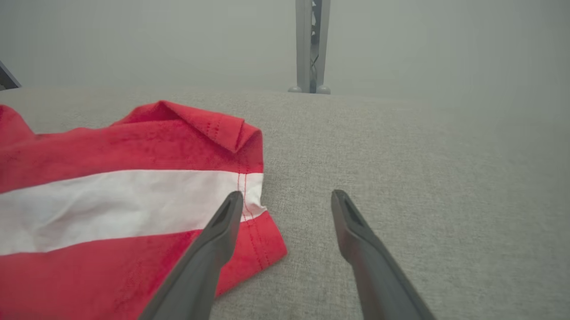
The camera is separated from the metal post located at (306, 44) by 52 cm.
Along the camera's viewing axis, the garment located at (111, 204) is 12 cm out.
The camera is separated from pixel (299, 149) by 21 cm.
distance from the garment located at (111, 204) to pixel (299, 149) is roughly 15 cm
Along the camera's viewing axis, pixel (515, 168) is 19 cm out.
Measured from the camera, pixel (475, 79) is 50 cm away.
